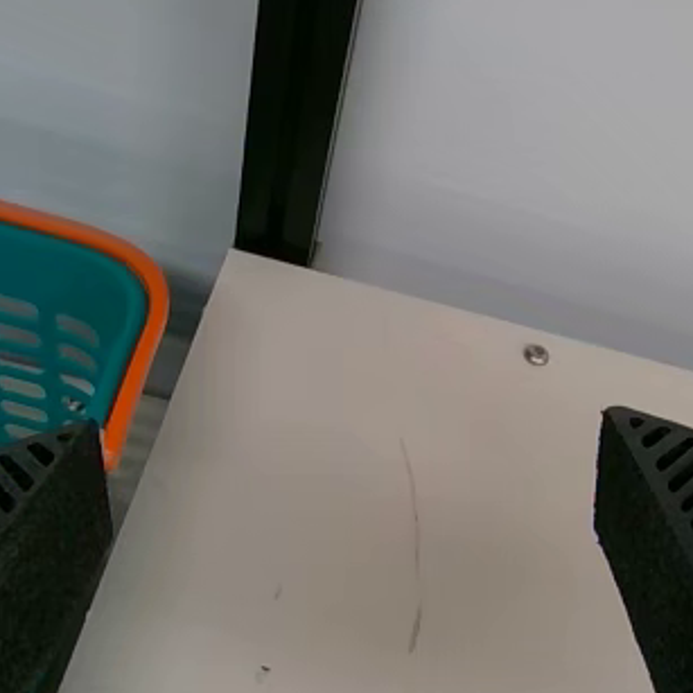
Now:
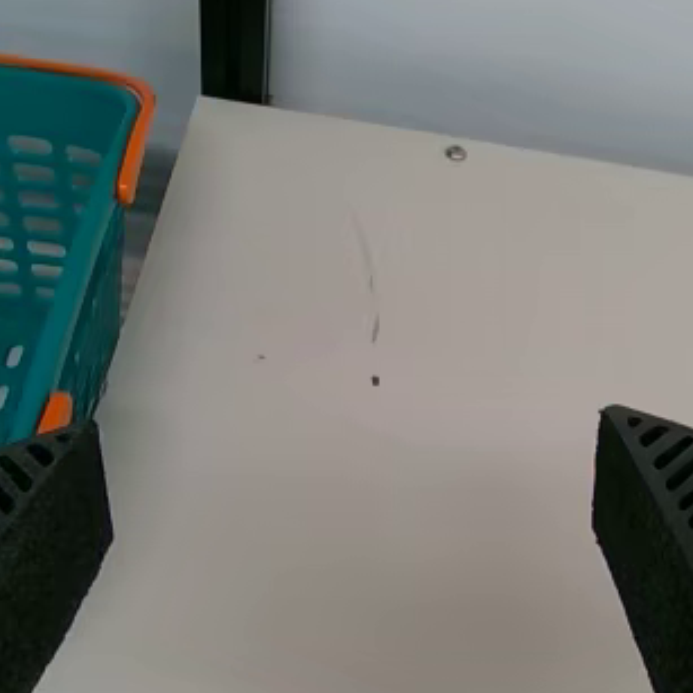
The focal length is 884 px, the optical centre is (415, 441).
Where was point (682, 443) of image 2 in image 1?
on the gripper
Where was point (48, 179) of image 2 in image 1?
[32, 343]
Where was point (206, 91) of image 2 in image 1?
[240, 242]
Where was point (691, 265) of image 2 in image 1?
out of view
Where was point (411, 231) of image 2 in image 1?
[474, 469]
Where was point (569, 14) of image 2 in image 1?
out of view
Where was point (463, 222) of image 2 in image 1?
[538, 458]
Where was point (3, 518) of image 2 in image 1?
on the gripper
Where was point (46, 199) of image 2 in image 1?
[28, 363]
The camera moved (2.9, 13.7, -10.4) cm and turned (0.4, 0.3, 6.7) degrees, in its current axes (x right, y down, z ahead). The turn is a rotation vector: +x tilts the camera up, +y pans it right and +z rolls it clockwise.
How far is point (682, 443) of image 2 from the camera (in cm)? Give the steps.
In image 1: it moves with the camera, so can't triangulate
Depth ≈ 11.6 cm
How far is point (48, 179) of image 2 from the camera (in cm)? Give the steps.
In image 1: (32, 343)
Lens distortion: small
Without the rotation = (32, 343) rotated by (-0.4, -0.3, -6.7) degrees = (18, 395)
Parallax in y = 395 − 179 = 216 px
Pixels from centre = 395 − 441 = -46 px
Depth = (focal length × move down − pixels from centre × move ahead) ÷ parallax = (884 × 13.7 − (-46) × (-10.4)) ÷ 216 = (12110.8 − 478.4) ÷ 216 = 11632.4 ÷ 216 = 53.9 cm
